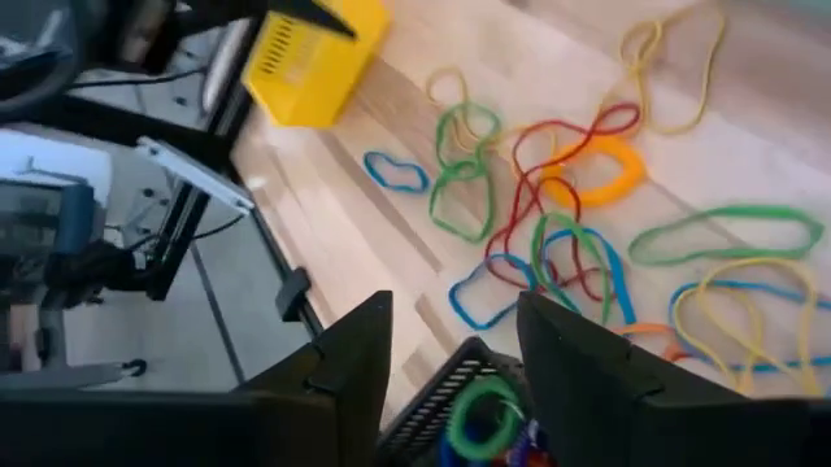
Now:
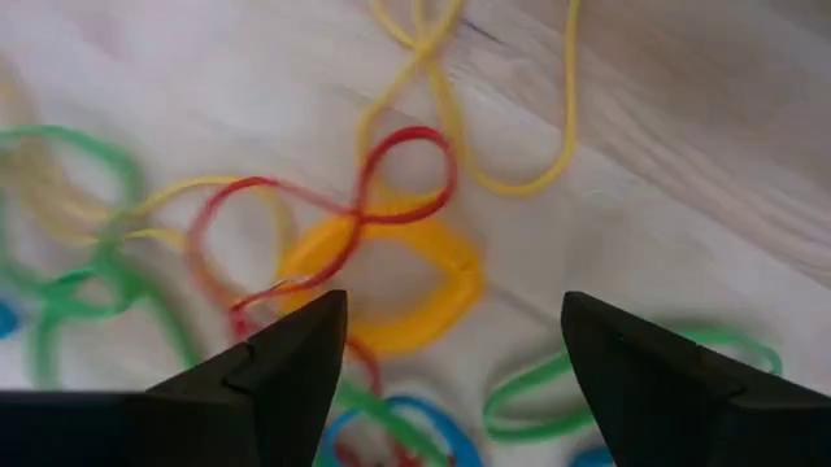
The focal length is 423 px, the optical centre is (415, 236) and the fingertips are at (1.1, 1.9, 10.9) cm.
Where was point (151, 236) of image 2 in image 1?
[495, 150]
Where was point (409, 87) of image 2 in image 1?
[626, 86]
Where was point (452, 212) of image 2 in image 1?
[638, 141]
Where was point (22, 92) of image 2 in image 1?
[467, 92]
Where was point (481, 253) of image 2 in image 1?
[647, 161]
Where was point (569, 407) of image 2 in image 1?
[686, 251]
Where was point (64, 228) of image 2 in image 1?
[464, 145]
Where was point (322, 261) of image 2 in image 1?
[567, 155]
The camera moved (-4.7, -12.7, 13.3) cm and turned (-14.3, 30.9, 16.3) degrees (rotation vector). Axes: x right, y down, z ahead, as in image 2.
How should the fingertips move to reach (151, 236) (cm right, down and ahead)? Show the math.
Same point in image 1: (495, 150)
Lens distortion: small
Corrected for the turn = (495, 150) rotated by (14.3, -30.9, -16.3) degrees = (207, 34)
Parallax in y = 34 - 236 = -202 px
Pixels from centre = 34 - 236 = -202 px
Depth = (focal length · move down - pixels from centre · move ahead) / parallax = (423 · (-12.7) - (-202) · 13.3) / (-202) = (-5372.1 - (-2686.6)) / (-202) = -2685.5 / (-202) = 13.3 cm
Right of the camera = (x - centre x) · depth / focal length = (151 - 415) · 13.3 / 423 = -8.3 cm
Down from the camera = (y - centre y) · depth / focal length = (236 - 236) · 13.3 / 423 = 0.0 cm
From the fingertips = (right, down, depth) - fingertips = (-8.3, 0.0, 13.3) - (1.1, 1.9, 10.9) = (-9.4, -1.9, 2.4) cm
Between the fingers? no
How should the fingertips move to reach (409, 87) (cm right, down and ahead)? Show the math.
Same point in image 1: (626, 86)
Lens distortion: small
Corrected for the turn = (626, 86) rotated by (14.3, -30.9, -16.3) degrees = (328, -53)
Parallax in y = -53 - 87 = -140 px
Pixels from centre = -53 - 236 = -289 px
Depth = (focal length · move down - pixels from centre · move ahead) / parallax = (423 · (-12.7) - (-289) · 13.3) / (-140) = (-5372.1 - (-3843.7)) / (-140) = -1528.4 / (-140) = 10.9 cm
Right of the camera = (x - centre x) · depth / focal length = (409 - 415) · 10.9 / 423 = -0.2 cm
Down from the camera = (y - centre y) · depth / focal length = (87 - 236) · 10.9 / 423 = -3.8 cm
From the fingertips = (right, down, depth) - fingertips = (-0.2, -3.8, 10.9) - (1.1, 1.9, 10.9) = (-1.3, -5.7, 0.0) cm
Between the fingers? no
